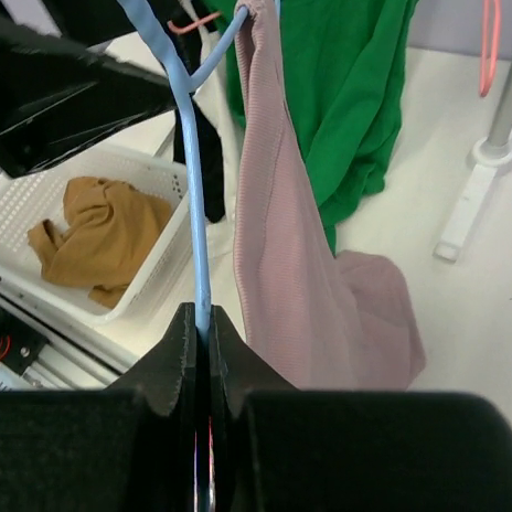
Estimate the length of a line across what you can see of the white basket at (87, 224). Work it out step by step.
Real size ≈ 26.5 cm
Opposite edges: (44, 301), (129, 150)
Size in the image = √((129 − 44)² + (301 − 150)²) = 173 px
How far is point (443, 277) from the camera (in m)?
0.57
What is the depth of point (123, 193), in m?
0.63
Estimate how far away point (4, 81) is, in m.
0.17
